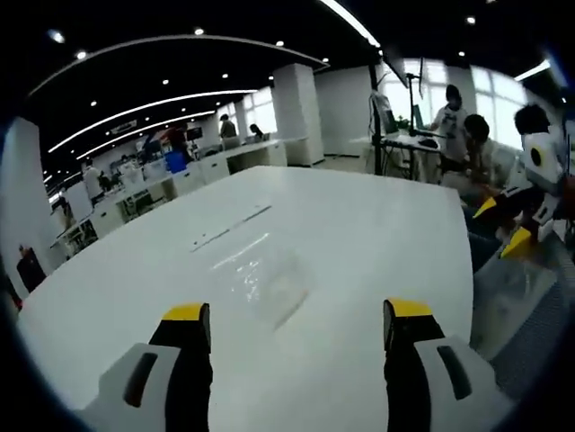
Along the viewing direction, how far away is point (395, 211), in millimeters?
474 millimeters
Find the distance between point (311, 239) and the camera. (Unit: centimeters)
41.9 centimeters
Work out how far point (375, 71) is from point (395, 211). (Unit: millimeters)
786 millimeters
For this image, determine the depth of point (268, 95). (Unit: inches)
191.4 inches
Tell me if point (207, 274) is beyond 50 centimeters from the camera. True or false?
false
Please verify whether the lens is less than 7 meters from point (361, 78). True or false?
true
